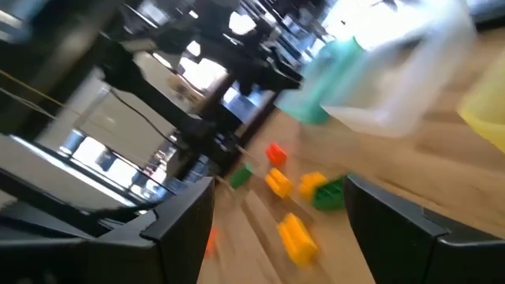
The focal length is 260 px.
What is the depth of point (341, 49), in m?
0.506
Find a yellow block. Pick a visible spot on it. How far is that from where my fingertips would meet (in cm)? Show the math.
Where the fingertips would meet: at (282, 186), depth ≈ 10.9 cm
Yellow block: at (301, 245), depth ≈ 31.3 cm
Ahead = object depth - fingertip depth = 31.3 - 10.9 = 20.4 cm
Right of the fingertips ≈ 4.3 cm
Down from the fingertips ≈ 10.7 cm
Total distance = sqrt(ahead^2 + right^2 + down^2) = sqrt(20.4^2 + 4.3^2 + 10.7^2) = 23.4 cm
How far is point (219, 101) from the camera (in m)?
1.131
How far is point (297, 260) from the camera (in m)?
0.314
